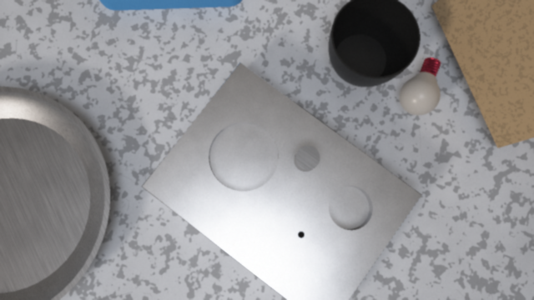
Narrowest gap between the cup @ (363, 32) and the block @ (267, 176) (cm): 3.3
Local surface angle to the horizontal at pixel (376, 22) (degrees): 74
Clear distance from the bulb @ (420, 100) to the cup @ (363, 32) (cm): 1.0
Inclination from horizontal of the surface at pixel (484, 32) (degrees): 68
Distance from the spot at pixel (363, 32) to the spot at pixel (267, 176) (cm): 13.0
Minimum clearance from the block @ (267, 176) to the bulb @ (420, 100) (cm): 4.5
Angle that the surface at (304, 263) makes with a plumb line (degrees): 90
